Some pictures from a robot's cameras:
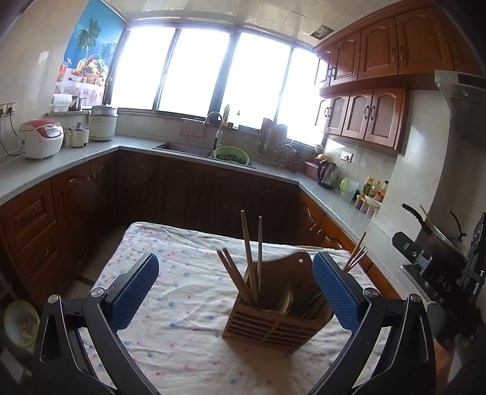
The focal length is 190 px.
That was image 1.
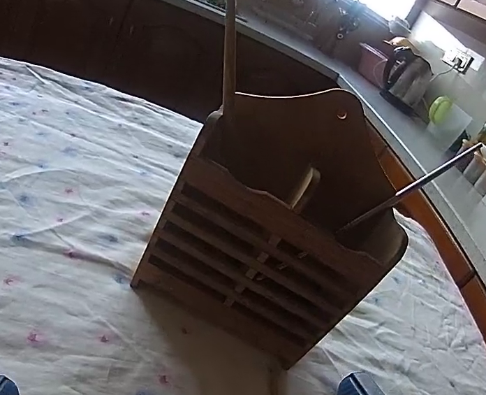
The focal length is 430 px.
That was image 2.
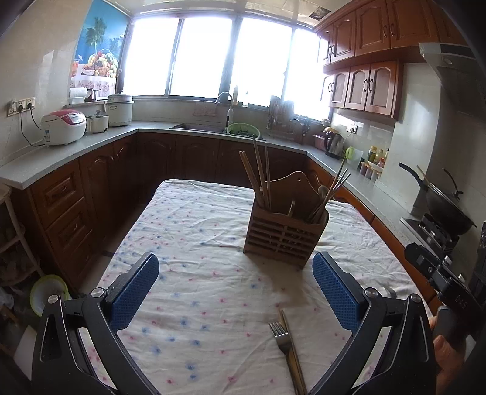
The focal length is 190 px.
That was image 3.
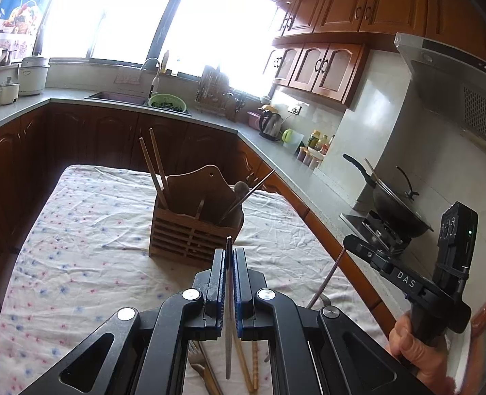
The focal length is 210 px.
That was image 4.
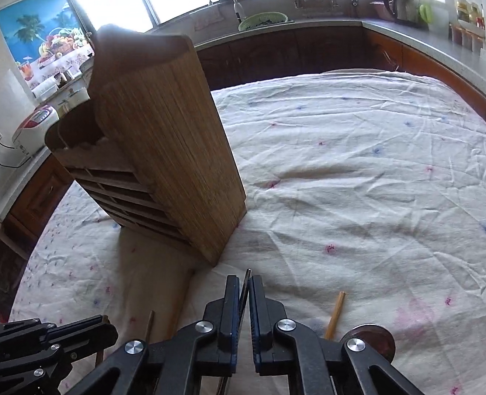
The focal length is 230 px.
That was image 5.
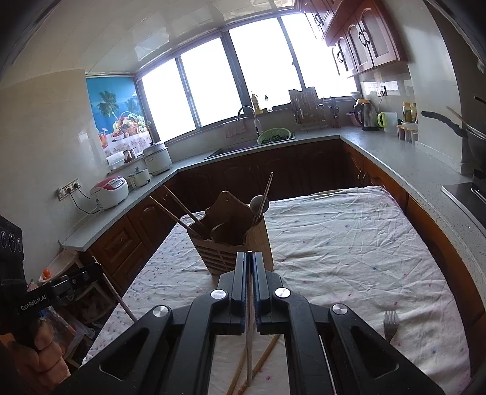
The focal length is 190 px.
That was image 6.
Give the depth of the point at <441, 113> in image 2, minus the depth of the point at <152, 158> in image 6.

-303 millimeters

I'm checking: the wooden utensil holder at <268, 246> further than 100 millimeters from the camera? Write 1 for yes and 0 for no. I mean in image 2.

1

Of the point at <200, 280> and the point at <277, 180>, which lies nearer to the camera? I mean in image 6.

the point at <200, 280>

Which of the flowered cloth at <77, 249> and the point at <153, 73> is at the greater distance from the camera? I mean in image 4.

the point at <153, 73>

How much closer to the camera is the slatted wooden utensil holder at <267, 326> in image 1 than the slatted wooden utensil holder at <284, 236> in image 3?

120 millimeters

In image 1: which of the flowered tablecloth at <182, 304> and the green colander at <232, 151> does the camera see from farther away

the green colander

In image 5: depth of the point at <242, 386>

approximately 99 millimeters

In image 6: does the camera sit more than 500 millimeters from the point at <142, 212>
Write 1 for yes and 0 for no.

1

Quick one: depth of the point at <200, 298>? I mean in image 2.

approximately 301 millimeters

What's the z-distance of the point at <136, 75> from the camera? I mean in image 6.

approximately 1780 millimeters

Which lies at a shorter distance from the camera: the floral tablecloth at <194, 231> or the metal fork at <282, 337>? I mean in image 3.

the metal fork

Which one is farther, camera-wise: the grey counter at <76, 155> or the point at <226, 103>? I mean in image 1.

the point at <226, 103>

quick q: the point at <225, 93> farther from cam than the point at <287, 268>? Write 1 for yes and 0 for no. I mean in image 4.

1

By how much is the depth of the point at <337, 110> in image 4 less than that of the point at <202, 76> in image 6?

496 millimeters

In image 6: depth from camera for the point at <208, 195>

approximately 1702 millimeters

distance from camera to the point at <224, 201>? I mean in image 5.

approximately 161 millimeters

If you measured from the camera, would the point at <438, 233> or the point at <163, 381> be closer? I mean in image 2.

the point at <163, 381>

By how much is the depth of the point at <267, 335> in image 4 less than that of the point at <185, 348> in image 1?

163 millimeters

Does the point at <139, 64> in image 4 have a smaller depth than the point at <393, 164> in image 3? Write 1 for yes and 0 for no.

0

